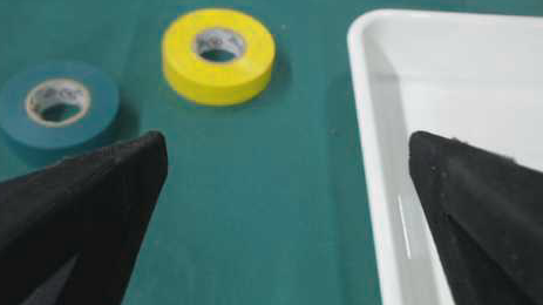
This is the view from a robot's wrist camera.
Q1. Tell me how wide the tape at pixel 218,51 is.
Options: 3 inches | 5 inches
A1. 3 inches

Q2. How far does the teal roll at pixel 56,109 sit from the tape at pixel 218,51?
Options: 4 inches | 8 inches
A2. 4 inches

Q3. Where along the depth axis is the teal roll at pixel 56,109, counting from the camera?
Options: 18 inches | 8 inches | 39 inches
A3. 18 inches

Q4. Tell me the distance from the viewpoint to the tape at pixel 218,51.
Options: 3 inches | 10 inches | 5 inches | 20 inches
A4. 20 inches

